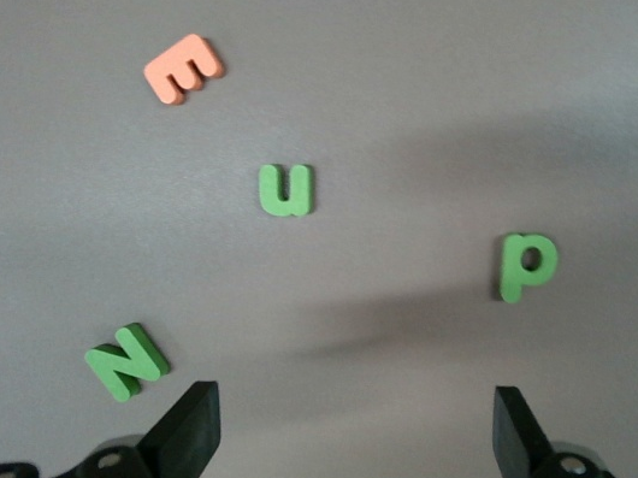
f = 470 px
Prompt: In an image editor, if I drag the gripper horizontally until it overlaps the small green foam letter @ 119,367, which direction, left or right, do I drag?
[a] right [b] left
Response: [b] left

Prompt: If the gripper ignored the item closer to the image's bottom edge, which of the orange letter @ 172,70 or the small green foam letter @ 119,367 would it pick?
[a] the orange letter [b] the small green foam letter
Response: [a] the orange letter

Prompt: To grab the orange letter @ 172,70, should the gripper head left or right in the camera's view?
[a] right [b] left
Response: [b] left

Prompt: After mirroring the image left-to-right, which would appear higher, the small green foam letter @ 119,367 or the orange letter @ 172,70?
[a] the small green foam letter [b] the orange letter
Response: [b] the orange letter

